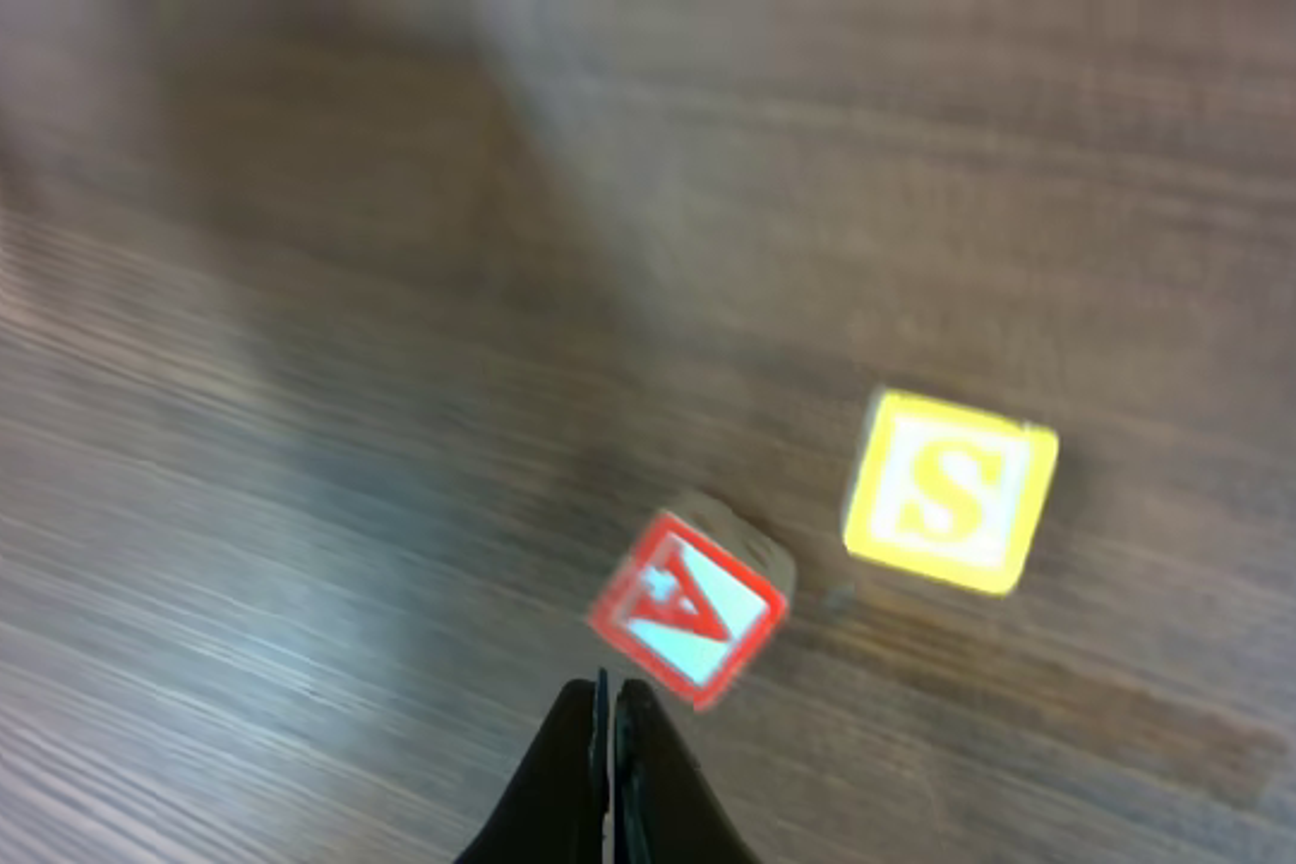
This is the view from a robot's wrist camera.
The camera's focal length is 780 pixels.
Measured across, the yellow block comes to 3.0 cm.
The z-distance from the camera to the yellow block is 13.4 cm.
